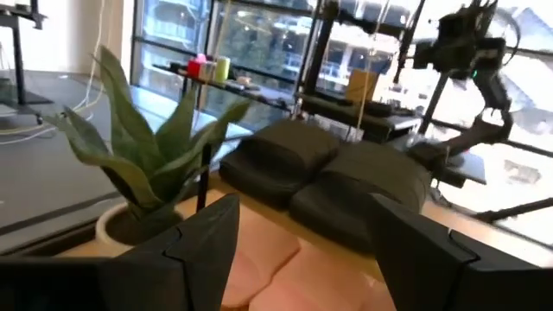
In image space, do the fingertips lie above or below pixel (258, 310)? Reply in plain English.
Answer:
In the 2D image, the fingertips are above pixel (258, 310).
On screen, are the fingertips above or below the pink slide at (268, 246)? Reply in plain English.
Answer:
In the frame, the fingertips are above the pink slide at (268, 246).
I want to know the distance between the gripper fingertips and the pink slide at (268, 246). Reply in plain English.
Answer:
It measures 30.3 cm.
